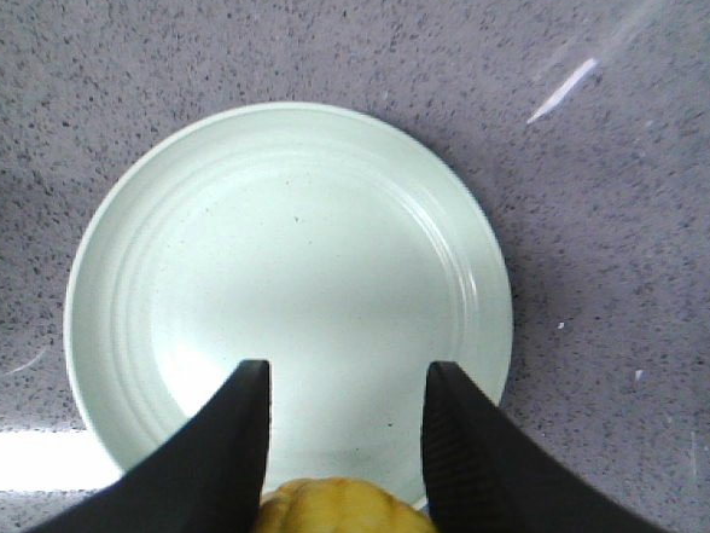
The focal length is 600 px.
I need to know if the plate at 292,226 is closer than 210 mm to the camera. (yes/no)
no

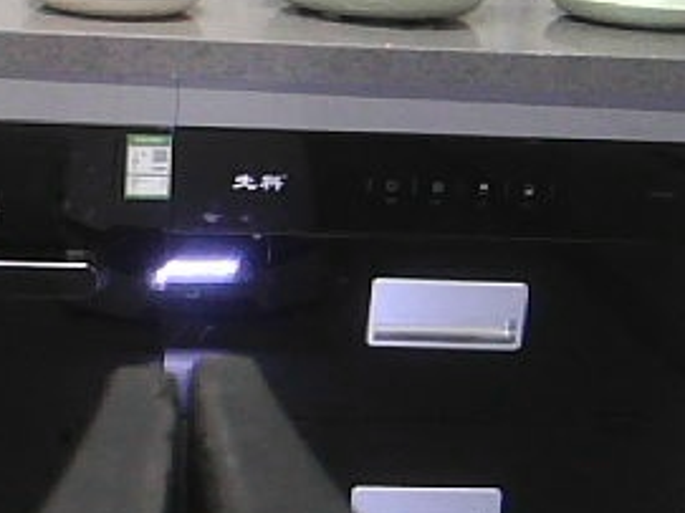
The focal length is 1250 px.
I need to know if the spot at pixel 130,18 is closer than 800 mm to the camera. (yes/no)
no

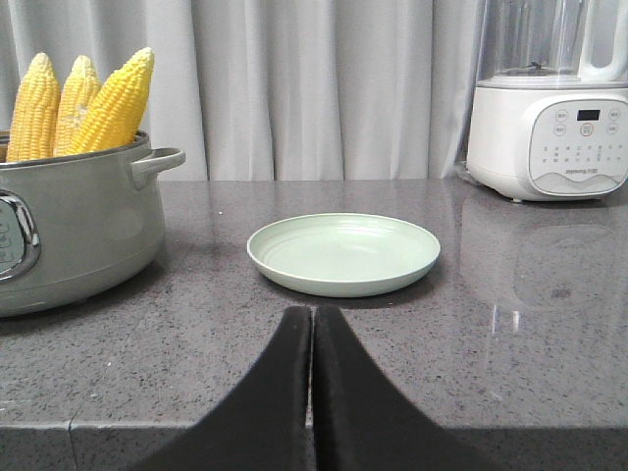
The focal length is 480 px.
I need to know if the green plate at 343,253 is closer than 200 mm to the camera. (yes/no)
no

